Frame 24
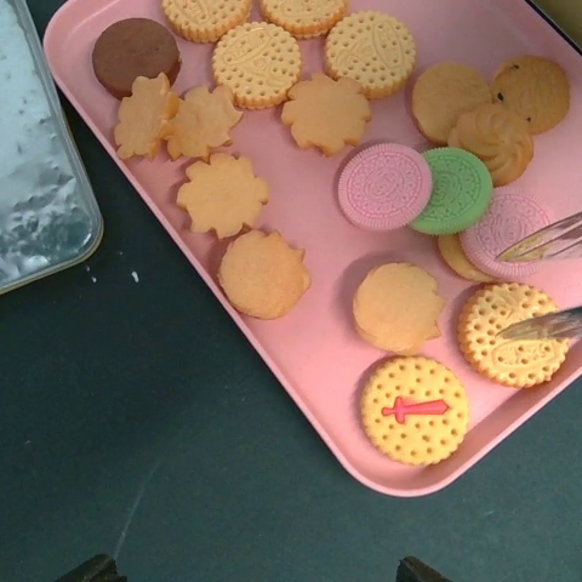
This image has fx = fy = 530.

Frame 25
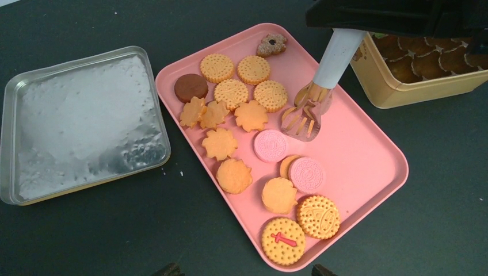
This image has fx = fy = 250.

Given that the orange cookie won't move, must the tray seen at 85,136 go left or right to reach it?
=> right
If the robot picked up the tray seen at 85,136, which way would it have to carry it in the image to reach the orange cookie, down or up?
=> down
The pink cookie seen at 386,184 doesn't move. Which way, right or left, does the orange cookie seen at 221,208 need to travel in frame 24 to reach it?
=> right
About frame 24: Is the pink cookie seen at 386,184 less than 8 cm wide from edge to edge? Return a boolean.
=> true
